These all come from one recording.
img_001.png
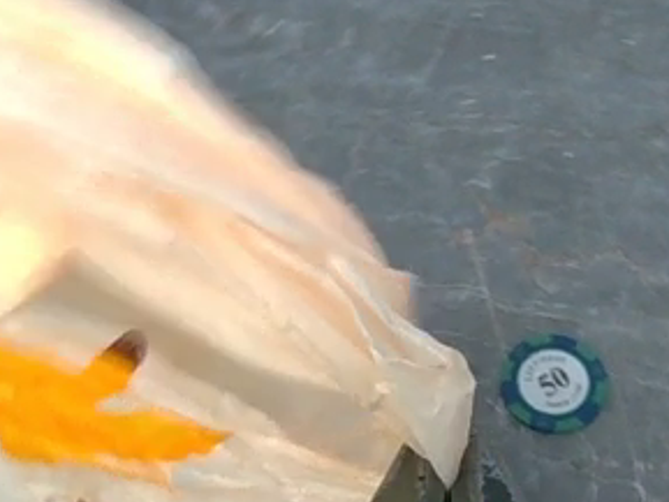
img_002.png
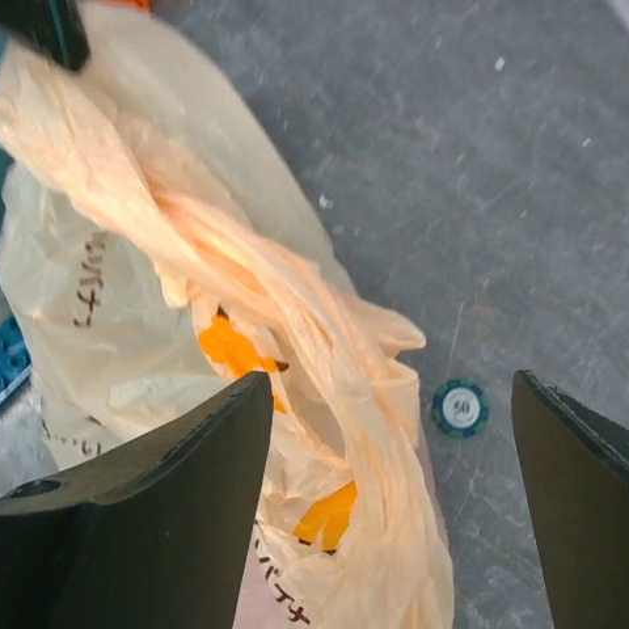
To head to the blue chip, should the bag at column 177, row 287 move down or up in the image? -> down
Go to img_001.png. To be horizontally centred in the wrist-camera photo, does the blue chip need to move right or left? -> left
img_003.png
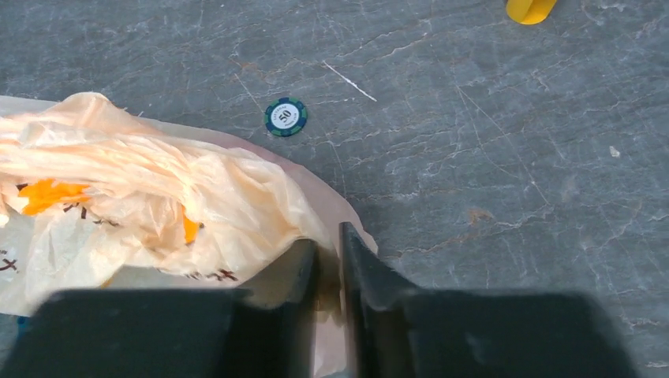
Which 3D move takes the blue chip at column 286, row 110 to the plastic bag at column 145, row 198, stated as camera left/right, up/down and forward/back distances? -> 48 mm to the left, then 78 mm down, then 153 mm back
